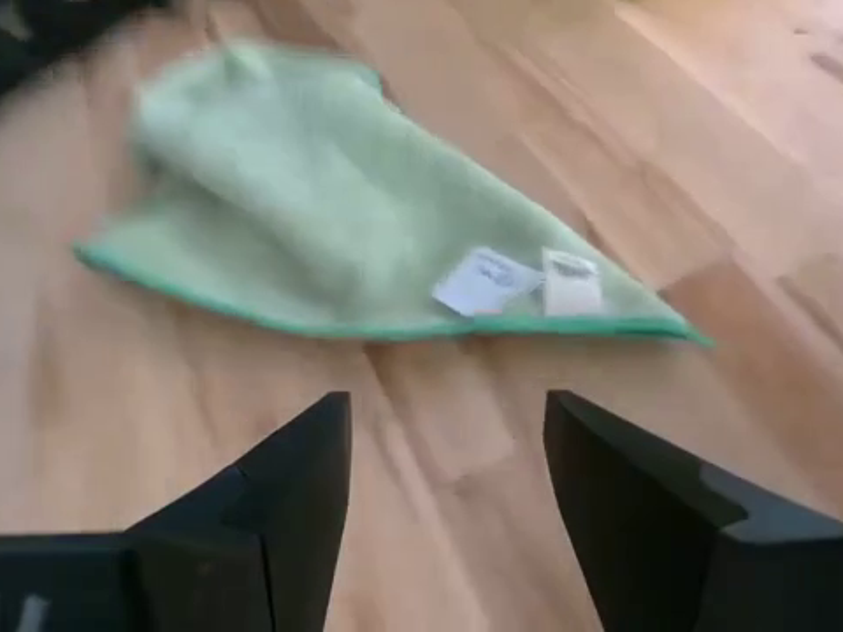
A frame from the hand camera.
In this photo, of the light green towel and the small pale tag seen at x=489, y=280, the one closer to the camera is the small pale tag.
